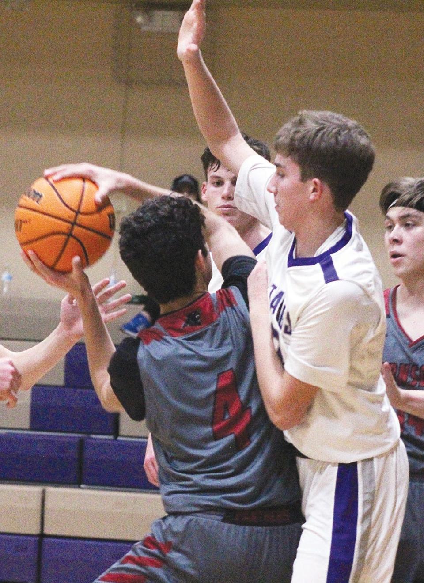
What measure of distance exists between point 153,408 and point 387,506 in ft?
2.23

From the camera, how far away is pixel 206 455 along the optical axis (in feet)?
13.0

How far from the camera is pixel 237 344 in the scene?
4070 mm

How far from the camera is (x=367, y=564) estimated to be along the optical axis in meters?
4.05

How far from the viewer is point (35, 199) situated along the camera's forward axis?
452cm

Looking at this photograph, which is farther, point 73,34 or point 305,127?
point 73,34

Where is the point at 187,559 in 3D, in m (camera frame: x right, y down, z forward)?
(-0.06, 0.68, 3.92)

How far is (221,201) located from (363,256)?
2.40 m

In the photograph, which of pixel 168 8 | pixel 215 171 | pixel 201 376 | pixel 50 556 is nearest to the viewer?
pixel 201 376

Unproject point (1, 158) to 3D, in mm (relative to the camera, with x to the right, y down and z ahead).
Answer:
(-2000, -1265, 14711)

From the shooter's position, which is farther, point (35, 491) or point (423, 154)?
point (423, 154)

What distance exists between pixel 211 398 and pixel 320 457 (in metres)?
0.33

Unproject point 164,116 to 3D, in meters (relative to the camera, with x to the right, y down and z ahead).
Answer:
(-0.45, -1.64, 14.52)

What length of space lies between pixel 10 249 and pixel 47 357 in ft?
28.9

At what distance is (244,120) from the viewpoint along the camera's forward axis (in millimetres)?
14469

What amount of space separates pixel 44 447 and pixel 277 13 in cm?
525

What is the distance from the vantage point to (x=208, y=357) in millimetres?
3963

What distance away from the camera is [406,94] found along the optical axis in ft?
46.9

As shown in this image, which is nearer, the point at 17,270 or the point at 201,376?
the point at 201,376

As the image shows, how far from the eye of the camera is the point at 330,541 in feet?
12.9

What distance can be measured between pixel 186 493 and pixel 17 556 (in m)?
6.54

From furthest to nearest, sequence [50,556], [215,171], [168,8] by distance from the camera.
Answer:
1. [168,8]
2. [50,556]
3. [215,171]

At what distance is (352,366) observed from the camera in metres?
3.96
